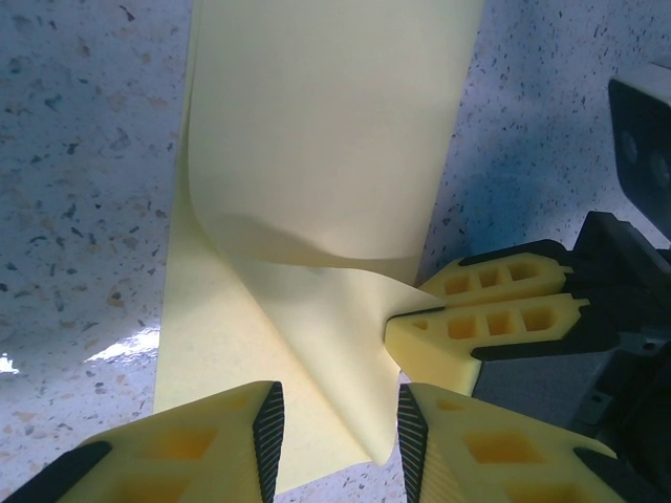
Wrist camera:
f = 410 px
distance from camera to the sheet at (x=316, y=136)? Maybe 12.5 cm.
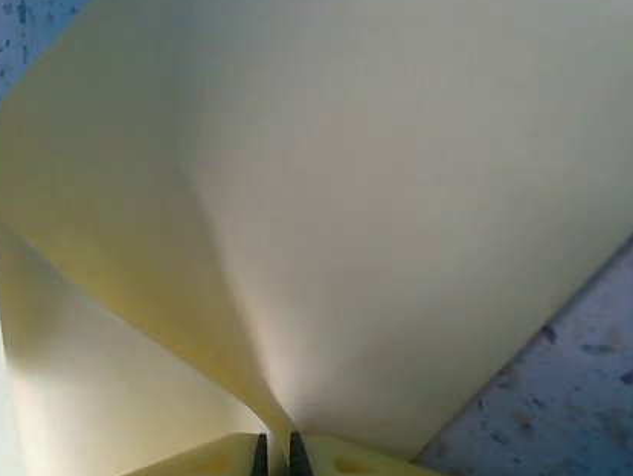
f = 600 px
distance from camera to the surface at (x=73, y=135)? Maybe 11.9 cm.
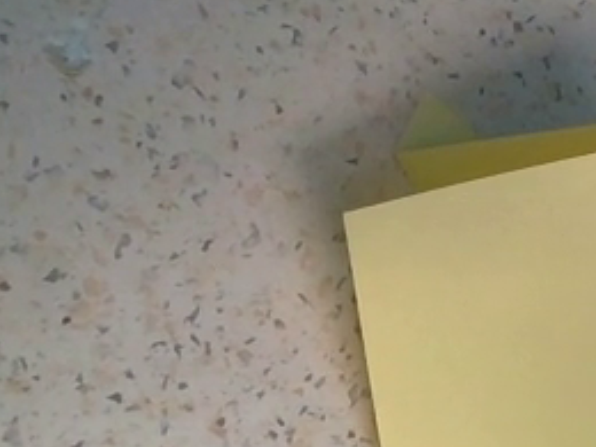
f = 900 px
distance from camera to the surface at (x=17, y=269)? Maybe 16.5 cm.
